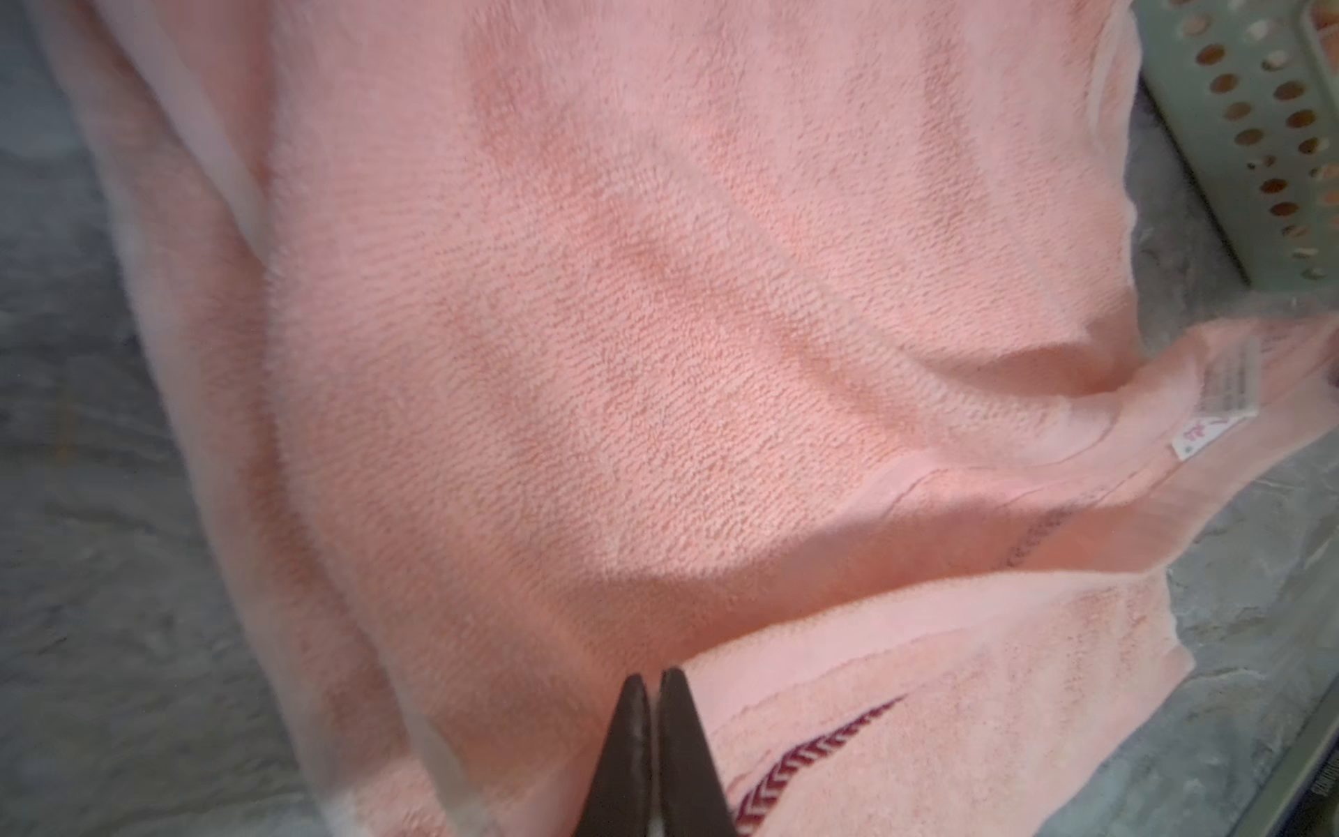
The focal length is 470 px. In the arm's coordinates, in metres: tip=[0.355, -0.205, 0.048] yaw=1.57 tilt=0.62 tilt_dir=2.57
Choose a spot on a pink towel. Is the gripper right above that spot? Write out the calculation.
Pink towel: pixel (634, 312)
Going straight down, the gripper lands at: (615, 652)
Gap right in the picture ≈ 0.002 m
Gap up in the picture ≈ 0.078 m
Picture right, in the arm's axes = (cos(yaw), sin(yaw)) = (cos(1.57), sin(1.57)) = (0.001, 1.000)
Picture up, in the arm's axes = (-sin(yaw), cos(yaw)) = (-1.000, 0.001)
Move = gap right × picture right + gap up × picture up = 0.002 × (0.001, 1.000) + 0.078 × (-1.000, 0.001) = (-0.078, 0.002) m
Target = tip + move = (0.355, -0.205) + (-0.078, 0.002) = (0.277, -0.203) m
Distance to move = √((-0.078)² + 0.002²) = 0.078 m
Lined up (within 0.02 m)? 0.078 ≥ 0.02, so no
